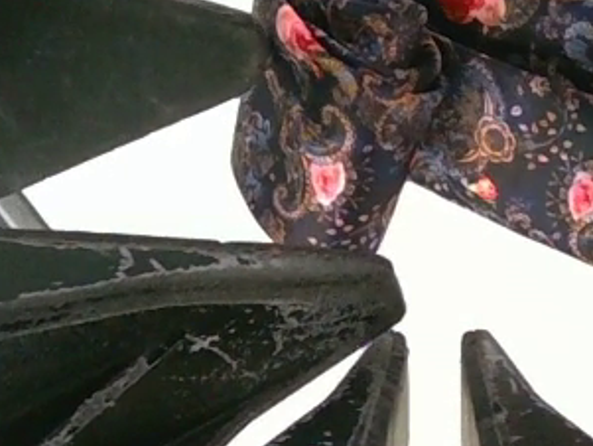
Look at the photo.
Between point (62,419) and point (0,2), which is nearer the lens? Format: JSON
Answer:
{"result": "point (62,419)"}
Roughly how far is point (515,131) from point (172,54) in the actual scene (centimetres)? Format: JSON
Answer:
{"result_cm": 6.5}
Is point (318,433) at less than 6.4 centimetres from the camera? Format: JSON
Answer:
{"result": false}
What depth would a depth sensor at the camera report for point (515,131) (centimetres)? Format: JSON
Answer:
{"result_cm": 15.9}
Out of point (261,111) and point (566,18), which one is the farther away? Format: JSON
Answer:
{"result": "point (261,111)"}
